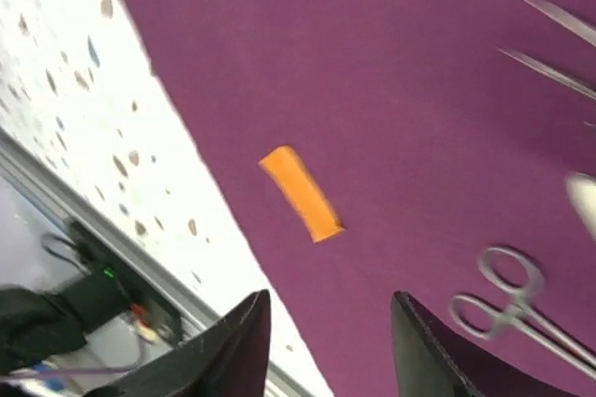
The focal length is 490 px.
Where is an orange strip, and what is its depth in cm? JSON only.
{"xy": [284, 166], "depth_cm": 26.9}
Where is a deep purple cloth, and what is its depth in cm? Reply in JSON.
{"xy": [345, 50], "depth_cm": 20.6}
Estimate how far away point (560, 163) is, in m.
0.172
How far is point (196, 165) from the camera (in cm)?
33.7
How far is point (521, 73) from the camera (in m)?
0.165
